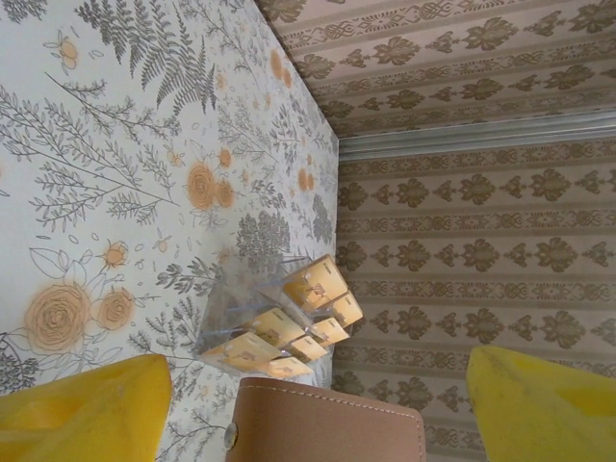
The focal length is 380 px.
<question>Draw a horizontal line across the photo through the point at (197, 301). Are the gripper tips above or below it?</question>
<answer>The gripper tips appear below the point at (197, 301) in the photo.</answer>
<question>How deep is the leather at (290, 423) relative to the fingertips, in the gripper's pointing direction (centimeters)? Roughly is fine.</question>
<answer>That'd be 1 centimeter.</answer>
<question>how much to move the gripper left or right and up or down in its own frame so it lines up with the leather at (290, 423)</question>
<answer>Shift 0.3 inches to the left and 1.4 inches down.</answer>
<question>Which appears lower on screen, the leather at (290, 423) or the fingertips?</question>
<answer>The leather at (290, 423) is lower in the frame.</answer>
